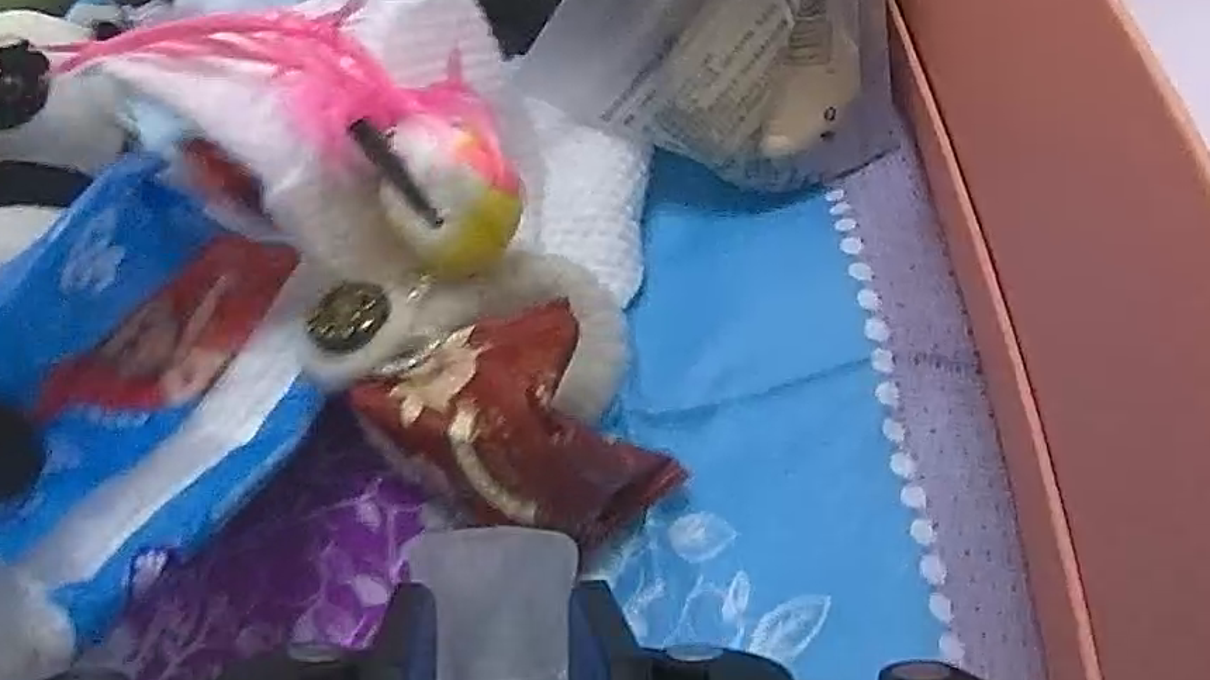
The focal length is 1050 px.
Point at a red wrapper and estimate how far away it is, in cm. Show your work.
Pixel: (519, 432)
Endpoints: (445, 339), (594, 553)
Apparent size = sqrt((594 - 445)**2 + (553 - 339)**2) = 261 px
Actual size ~ 5.6 cm
Depth = focal length * actual size / apparent size = 1050 * 5.6 / 261 = 22.5 cm
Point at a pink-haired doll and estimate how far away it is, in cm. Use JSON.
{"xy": [421, 179], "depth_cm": 22.0}
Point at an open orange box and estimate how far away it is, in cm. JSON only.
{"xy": [1138, 278], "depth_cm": 13.4}
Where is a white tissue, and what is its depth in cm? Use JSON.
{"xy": [576, 179], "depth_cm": 28.5}
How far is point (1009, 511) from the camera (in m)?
0.207
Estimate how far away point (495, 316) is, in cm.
23.4
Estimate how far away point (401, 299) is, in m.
0.229
